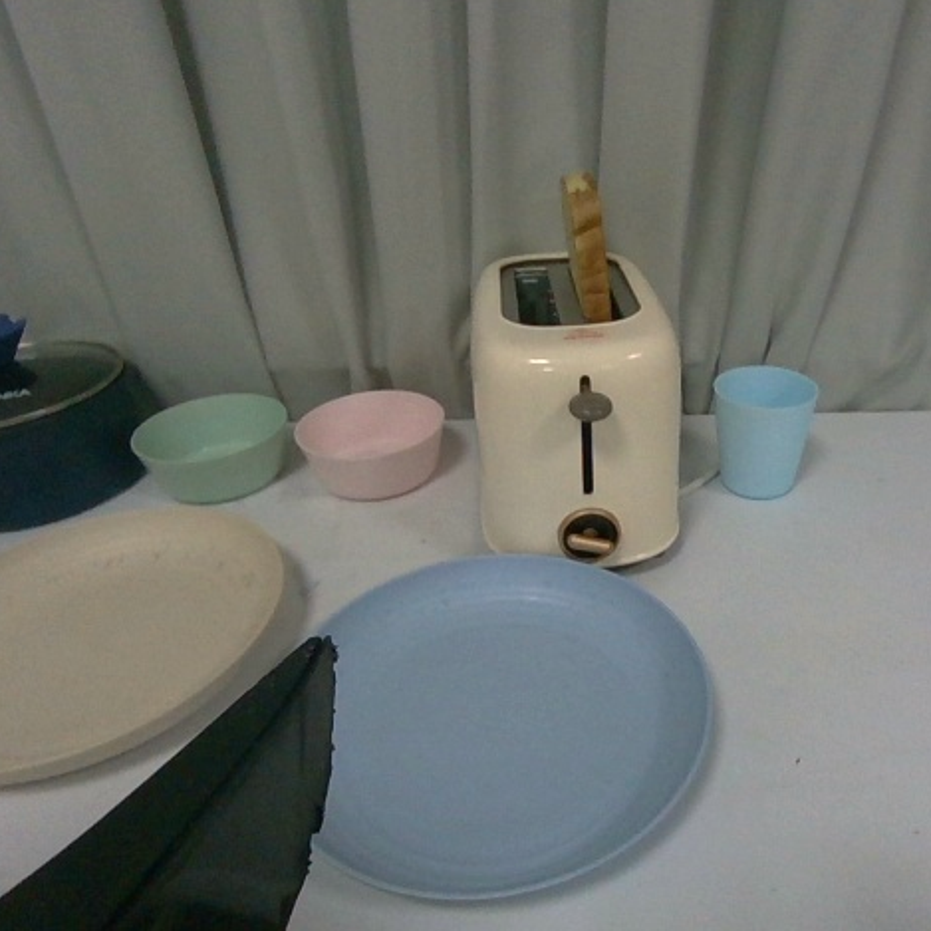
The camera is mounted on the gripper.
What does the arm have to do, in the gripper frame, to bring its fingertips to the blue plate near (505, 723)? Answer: left 3.9 cm, then down 25.8 cm, then forward 21.7 cm
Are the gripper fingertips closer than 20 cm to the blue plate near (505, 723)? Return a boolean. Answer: false
